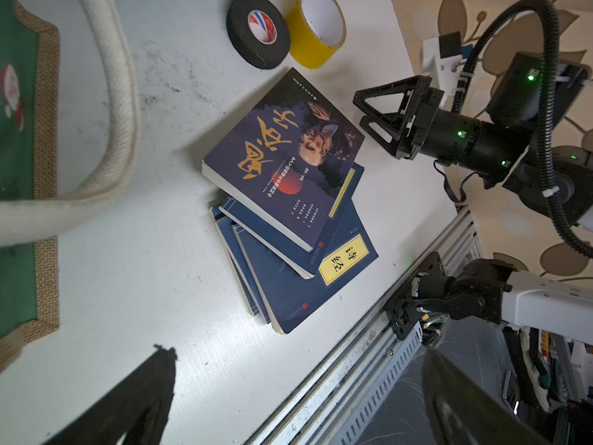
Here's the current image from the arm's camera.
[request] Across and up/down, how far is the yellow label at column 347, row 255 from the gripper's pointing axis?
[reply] Shift 6.9 cm right and 10.7 cm down.
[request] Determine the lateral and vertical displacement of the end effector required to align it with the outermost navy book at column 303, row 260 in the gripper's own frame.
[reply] You'd move 0.6 cm right and 7.5 cm down.
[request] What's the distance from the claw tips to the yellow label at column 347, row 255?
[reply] Something like 25.9 cm.
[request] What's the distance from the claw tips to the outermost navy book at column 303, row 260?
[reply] Something like 18.6 cm.
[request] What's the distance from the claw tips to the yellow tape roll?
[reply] Something like 41.1 cm.
